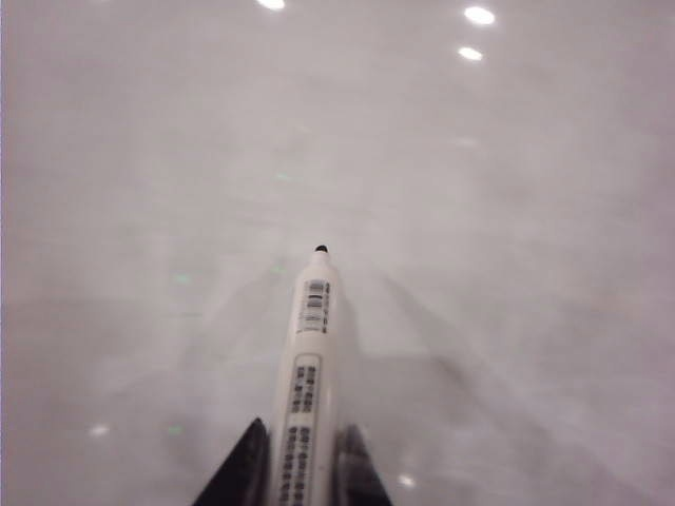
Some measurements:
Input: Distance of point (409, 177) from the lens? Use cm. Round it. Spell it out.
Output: Nineteen centimetres.
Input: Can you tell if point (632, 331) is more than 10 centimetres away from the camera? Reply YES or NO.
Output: YES.
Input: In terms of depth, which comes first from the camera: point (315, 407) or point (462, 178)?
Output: Point (315, 407).
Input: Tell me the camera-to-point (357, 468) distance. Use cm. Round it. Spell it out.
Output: Eight centimetres.
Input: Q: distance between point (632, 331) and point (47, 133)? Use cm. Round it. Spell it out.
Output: Twenty-six centimetres.
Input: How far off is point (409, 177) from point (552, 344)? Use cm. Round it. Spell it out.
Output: Nine centimetres.
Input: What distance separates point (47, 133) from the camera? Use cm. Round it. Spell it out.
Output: Twenty-two centimetres.
